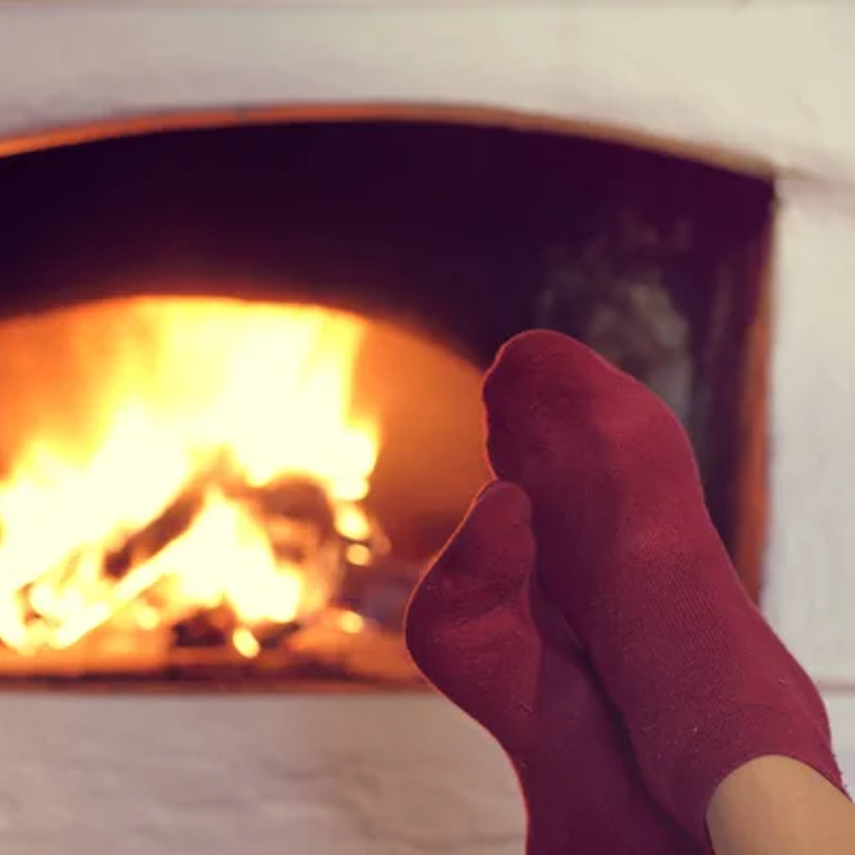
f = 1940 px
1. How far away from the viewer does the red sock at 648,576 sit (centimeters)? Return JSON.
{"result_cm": 83.8}
